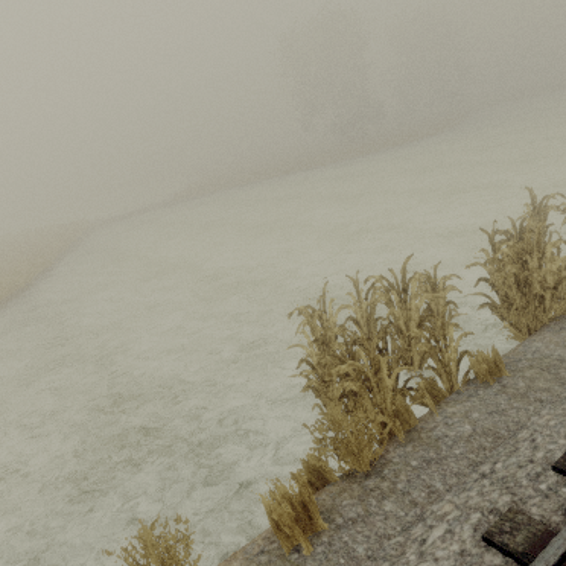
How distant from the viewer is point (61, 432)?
8.26 meters

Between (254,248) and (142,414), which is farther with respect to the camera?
(254,248)

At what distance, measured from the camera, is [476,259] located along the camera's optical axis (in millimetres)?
12488

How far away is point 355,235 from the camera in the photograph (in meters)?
17.4

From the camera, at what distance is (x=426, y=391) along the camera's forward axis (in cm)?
642

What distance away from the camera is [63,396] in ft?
31.6

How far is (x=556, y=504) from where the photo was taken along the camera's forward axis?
4062 mm

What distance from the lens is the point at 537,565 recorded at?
131 inches

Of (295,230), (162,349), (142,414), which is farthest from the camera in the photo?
(295,230)

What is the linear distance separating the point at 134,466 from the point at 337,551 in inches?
155

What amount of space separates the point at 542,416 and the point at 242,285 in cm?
1011

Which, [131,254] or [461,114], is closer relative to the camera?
[131,254]

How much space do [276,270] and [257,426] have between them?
8.33 metres

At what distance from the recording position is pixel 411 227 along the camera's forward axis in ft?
55.0

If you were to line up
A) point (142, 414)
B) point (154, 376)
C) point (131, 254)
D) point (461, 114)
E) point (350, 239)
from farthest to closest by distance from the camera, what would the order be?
point (461, 114) → point (131, 254) → point (350, 239) → point (154, 376) → point (142, 414)

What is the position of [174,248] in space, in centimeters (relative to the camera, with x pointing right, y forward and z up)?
(-515, 2223, 159)

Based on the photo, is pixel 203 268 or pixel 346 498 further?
pixel 203 268

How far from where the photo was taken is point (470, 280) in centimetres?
1127

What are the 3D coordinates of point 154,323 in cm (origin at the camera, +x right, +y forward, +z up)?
(-351, 1281, -109)

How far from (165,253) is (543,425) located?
18.6 m
